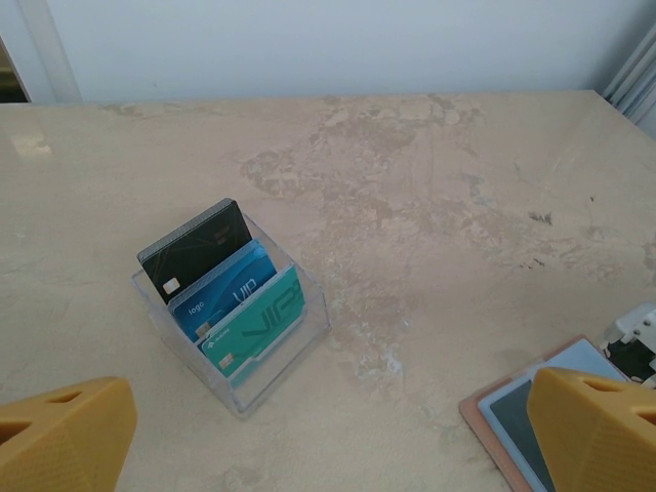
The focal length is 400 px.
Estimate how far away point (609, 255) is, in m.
0.457
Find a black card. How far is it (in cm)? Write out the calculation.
Pixel: (200, 246)
Opposite edges: (149, 279), (244, 219)
Size in the image = √((244 - 149)² + (279 - 219)²) = 112 px
True size ≈ 8.6 cm
Distance = focal length · true size / size in the image = 400 · 8.6 / 112 = 30.7 cm
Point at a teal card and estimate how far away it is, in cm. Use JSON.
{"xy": [256, 322], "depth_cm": 30.1}
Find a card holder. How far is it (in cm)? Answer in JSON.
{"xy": [269, 361], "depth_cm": 30.8}
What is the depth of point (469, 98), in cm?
63.8
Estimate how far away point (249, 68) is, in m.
0.589
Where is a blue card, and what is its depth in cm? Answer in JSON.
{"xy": [231, 288], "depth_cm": 30.2}
